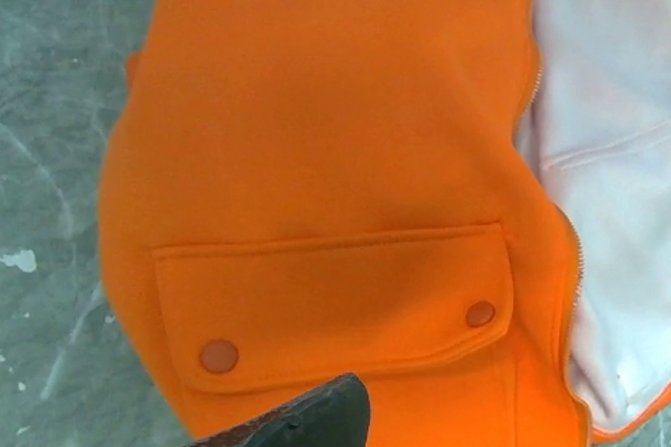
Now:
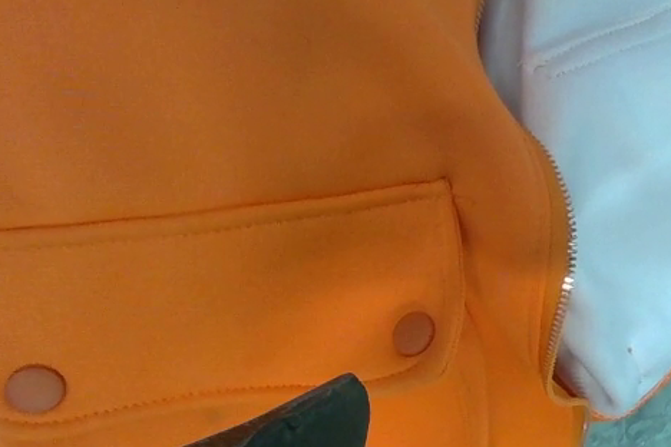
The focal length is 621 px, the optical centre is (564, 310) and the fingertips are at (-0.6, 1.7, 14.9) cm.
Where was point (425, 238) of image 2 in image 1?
[486, 258]
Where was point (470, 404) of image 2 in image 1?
[505, 396]
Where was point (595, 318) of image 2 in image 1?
[595, 343]
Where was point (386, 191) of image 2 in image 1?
[462, 228]
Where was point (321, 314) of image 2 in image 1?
[416, 306]
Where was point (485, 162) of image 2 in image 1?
[524, 212]
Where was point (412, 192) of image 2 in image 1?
[478, 229]
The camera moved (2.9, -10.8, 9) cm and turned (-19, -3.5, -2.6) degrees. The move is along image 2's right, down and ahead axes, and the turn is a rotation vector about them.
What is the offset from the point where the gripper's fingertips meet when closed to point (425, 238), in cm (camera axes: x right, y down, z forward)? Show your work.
Same point in image 1: (486, 258)
Lens distortion: small
With the camera's turn undone = (486, 258) rotated by (19, 3.5, 2.6) degrees = (527, 34)
Shift in y = 34 - 238 = -204 px
Pixels from centre = 34 - 310 = -276 px
Depth = (focal length * move down - pixels from centre * move ahead) / shift = (621 * (-10.8) - (-276) * 9) / (-204) = (-6706.8 - (-2484)) / (-204) = -4222.8 / (-204) = 20.7 cm
Right of the camera = (x - centre x) * depth / focal length = (425 - 564) * 20.7 / 621 = -4.6 cm
Down from the camera = (y - centre y) * depth / focal length = (238 - 310) * 20.7 / 621 = -2.4 cm
Offset = (right, down, depth) - fingertips = (-4.6, -2.4, 20.7) - (-0.6, 1.7, 14.9) = (-4.0, -4.1, 5.8) cm
If I closed now, would that point be between the fingertips? no
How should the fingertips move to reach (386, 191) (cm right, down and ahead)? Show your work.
Same point in image 1: (462, 228)
Lens distortion: small
With the camera's turn undone = (462, 228) rotated by (19, 3.5, 2.6) degrees = (501, -3)
Shift in y = -3 - 191 = -194 px
Pixels from centre = -3 - 310 = -313 px
Depth = (focal length * move down - pixels from centre * move ahead) / shift = (621 * (-10.8) - (-313) * 9) / (-194) = (-6706.8 - (-2817)) / (-194) = -3889.8 / (-194) = 20.1 cm
Right of the camera = (x - centre x) * depth / focal length = (386 - 564) * 20.1 / 621 = -5.8 cm
Down from the camera = (y - centre y) * depth / focal length = (191 - 310) * 20.1 / 621 = -3.9 cm
Offset = (right, down, depth) - fingertips = (-5.8, -3.9, 20.1) - (-0.6, 1.7, 14.9) = (-5.2, -5.6, 5.2) cm
If I closed now, would that point be between the fingertips? no
